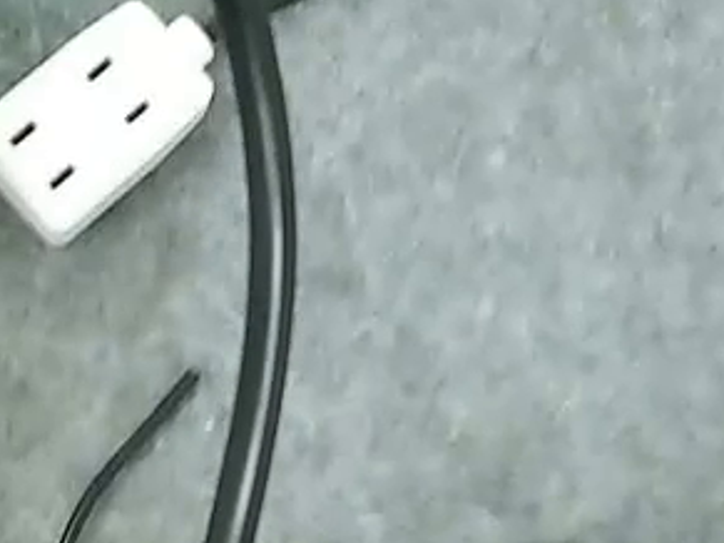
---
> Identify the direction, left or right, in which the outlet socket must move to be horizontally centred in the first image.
Right
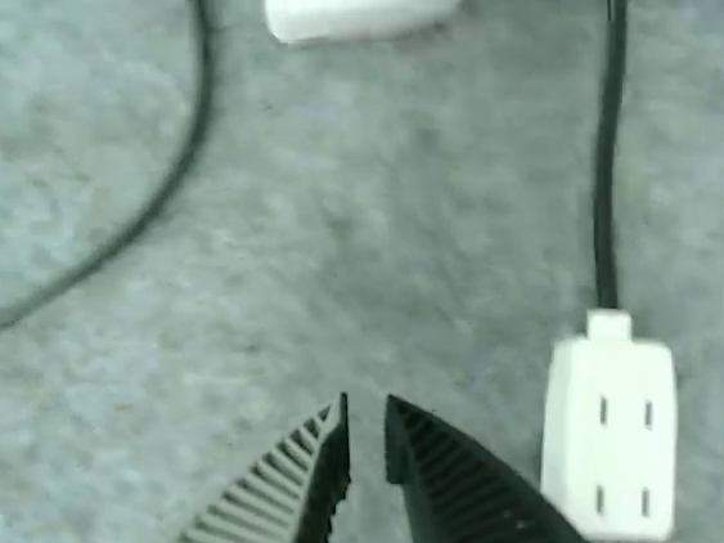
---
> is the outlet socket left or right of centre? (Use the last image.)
Right
